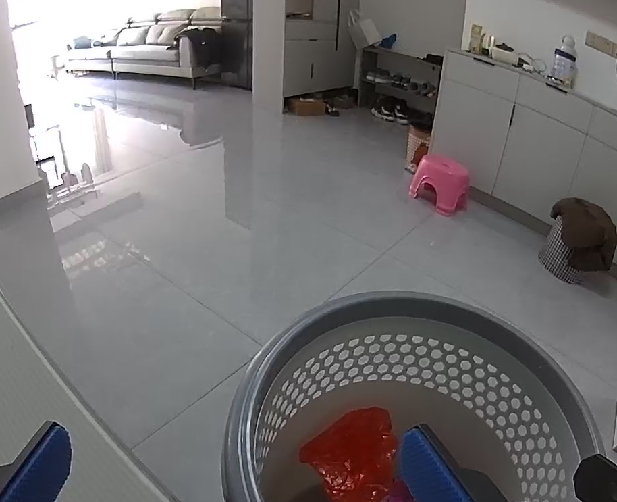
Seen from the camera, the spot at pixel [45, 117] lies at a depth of 327 cm.
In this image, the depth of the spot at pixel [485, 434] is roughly 32 cm.
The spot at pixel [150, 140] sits 271 cm from the camera.
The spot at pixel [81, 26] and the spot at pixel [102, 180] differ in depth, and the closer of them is the spot at pixel [102, 180].
